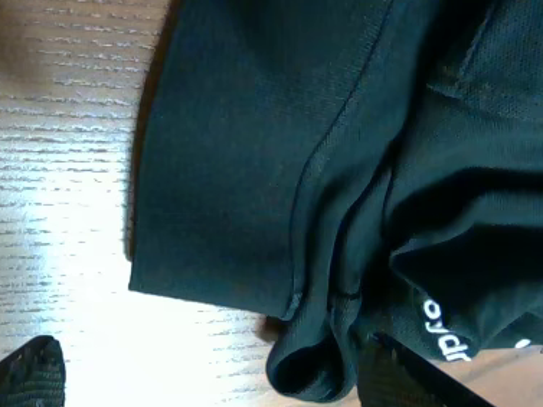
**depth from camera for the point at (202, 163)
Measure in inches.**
It's about 5.9 inches away.

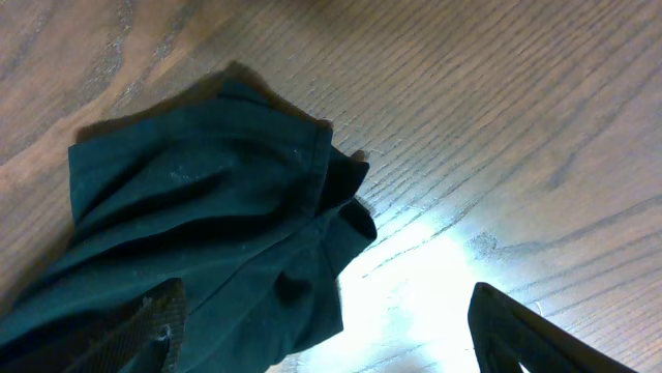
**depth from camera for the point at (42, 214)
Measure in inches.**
It's about 7.9 inches away.

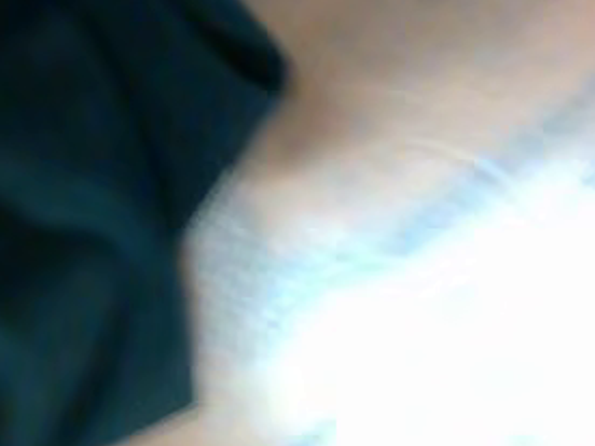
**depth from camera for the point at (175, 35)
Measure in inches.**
It's about 5.2 inches away.

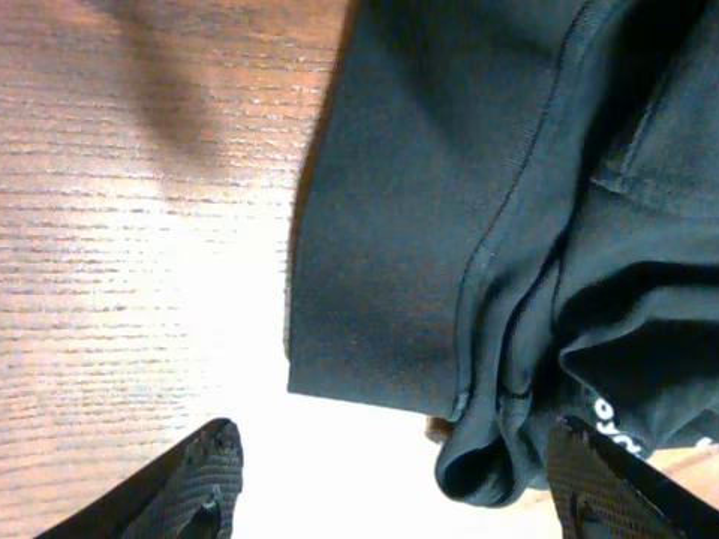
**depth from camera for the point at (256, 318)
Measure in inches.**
It's about 6.3 inches away.

